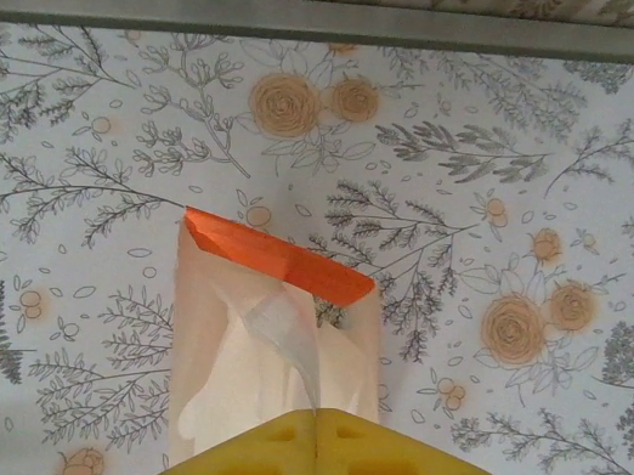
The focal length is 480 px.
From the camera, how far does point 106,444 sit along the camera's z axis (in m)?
0.218

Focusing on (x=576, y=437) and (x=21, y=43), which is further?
(x=576, y=437)

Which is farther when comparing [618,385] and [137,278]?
[618,385]

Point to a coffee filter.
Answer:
(288,326)

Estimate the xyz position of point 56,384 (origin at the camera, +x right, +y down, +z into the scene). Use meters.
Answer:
(-0.124, 0.070, 0.219)

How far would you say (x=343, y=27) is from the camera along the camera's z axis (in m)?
0.294

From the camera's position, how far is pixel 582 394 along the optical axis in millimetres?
272

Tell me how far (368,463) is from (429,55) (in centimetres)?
27.2

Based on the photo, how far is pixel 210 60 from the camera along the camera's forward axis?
0.264 metres

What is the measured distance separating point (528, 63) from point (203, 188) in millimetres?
220

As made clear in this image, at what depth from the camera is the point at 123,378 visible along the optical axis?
0.225 metres

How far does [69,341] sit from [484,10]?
32.4 cm

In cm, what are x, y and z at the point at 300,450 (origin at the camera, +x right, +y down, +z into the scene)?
(-0.3, 3.3, 7.3)

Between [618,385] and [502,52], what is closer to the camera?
[618,385]

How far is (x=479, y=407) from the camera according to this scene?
25.8cm

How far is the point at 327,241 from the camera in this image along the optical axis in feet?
0.847

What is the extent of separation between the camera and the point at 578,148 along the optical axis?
0.992 feet

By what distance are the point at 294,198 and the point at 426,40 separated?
139mm
